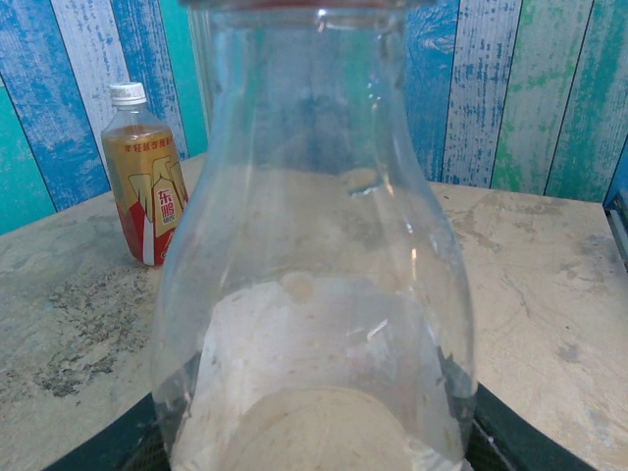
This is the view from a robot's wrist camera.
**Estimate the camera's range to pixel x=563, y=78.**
In this image, the depth of pixel x=563, y=78 is roughly 52.5 centimeters.

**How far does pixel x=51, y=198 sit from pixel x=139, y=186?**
The distance from pixel x=139, y=186 to pixel x=51, y=198 is 29.1 centimeters.

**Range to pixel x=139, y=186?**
In camera coordinates, pixel x=139, y=186 has a depth of 37.3 centimeters.

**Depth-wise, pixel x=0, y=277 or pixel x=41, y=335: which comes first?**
For pixel x=0, y=277 versus pixel x=41, y=335, closer to the camera is pixel x=41, y=335.

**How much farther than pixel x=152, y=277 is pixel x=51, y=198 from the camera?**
In this image, pixel x=51, y=198 is behind pixel x=152, y=277 by roughly 16.4 centimeters.

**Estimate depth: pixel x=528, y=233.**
In this image, the depth of pixel x=528, y=233 is roughly 45.5 centimeters.

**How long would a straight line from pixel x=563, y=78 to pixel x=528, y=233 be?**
A string stretched from pixel x=563, y=78 to pixel x=528, y=233 would measure 24.2 centimeters.

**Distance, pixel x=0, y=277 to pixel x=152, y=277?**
Straight-line distance, pixel x=0, y=277 to pixel x=152, y=277: 16.9 centimeters.

